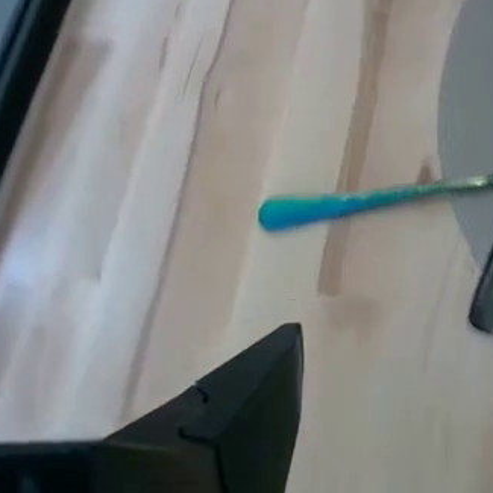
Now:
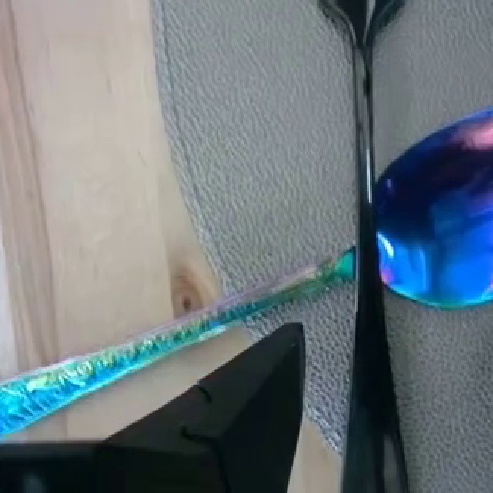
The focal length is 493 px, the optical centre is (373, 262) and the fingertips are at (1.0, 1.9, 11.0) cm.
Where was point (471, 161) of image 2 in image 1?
out of view
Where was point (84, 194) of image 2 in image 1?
[394, 122]
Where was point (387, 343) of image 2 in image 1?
out of view
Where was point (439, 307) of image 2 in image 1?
out of view
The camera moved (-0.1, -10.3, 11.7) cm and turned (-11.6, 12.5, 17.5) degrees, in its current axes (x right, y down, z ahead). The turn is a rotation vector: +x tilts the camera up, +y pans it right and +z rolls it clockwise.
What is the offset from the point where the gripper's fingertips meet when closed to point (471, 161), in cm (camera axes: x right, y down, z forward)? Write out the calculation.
Match in image 1: out of view, so can't triangulate
Depth by eye ≈ 10.6 cm
Right of the camera = (x − centre x) × depth / focal length = (471 − 373) × 10.6 / 493 = 2.1 cm
Down from the camera = (y − centre y) × depth / focal length = (161 − 262) × 10.6 / 493 = -2.2 cm
Offset = (right, down, depth) − fingertips = (2.1, -2.2, 10.6) − (1.0, 1.9, 11.0) = (1.1, -4.1, -0.4) cm
Is that point where the fingertips would close? no
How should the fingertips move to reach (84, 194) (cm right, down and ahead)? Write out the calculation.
Match in image 1: (394, 122)
Lens distortion: small
With the camera's turn undone = (394, 122) rotated by (11.6, -12.5, -17.5) degrees = (219, 19)
Disparity in y = 19 − 194 = -175 px
Pixels from centre = 19 − 262 = -243 px
Depth = (focal length × move down − pixels from centre × move ahead) / disparity = (493 × (-10.3) − (-243) × 11.7) / (-175) = (-5077.9 − (-2843.1)) / (-175) = -2234.8 / (-175) = 12.8 cm
Right of the camera = (x − centre x) × depth / focal length = (84 − 373) × 12.8 / 493 = -7.5 cm
Down from the camera = (y − centre y) × depth / focal length = (194 − 262) × 12.8 / 493 = -1.8 cm
Offset = (right, down, depth) − fingertips = (-7.5, -1.8, 12.8) − (1.0, 1.9, 11.0) = (-8.5, -3.7, 1.8) cm
Is that point where the fingertips would close? no
